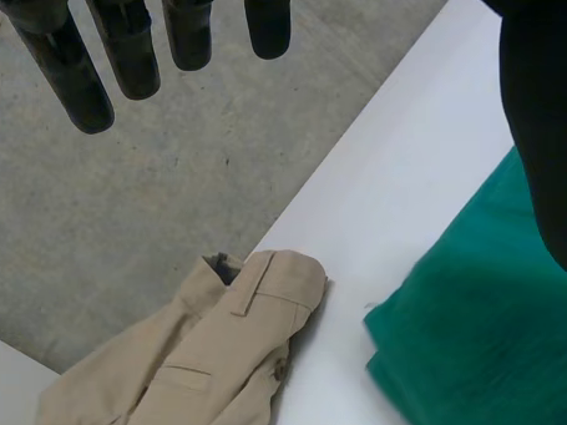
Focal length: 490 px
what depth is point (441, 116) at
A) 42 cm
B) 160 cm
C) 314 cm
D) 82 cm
A
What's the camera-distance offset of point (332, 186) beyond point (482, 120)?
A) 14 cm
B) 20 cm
B
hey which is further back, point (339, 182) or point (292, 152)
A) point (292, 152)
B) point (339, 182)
A
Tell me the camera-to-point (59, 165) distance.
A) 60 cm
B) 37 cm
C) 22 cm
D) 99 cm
A
